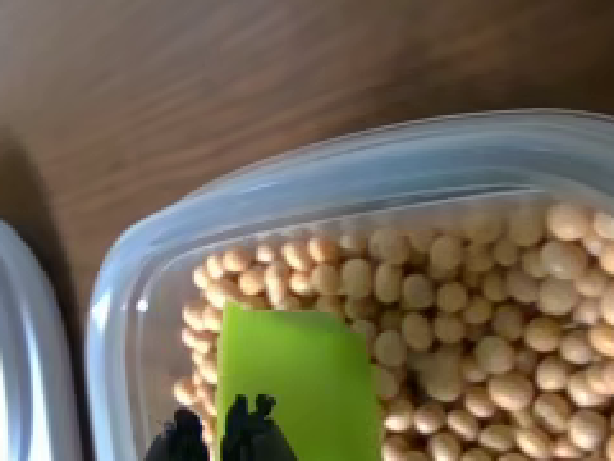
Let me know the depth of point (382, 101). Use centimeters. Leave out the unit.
22.3
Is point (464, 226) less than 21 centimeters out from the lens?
Yep.
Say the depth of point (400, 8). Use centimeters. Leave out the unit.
21.6
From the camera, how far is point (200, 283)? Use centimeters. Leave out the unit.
19.4
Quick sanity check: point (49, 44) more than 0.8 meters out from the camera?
Nope.
